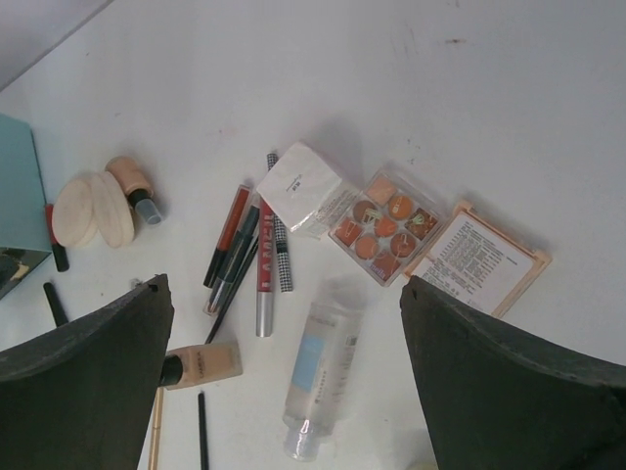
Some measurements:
- If your gaze crosses the photo side to side and lands on the reddish-pan palette earlier than the tan foundation bottle at pixel column 200, row 364, which edge is it heading toward, left or right?
= left
- With x counting up from the image's left edge, would assigning the tan foundation bottle at pixel column 200, row 364's x to the reddish-pan palette by mistake give an x that is too large or too small?
= too small
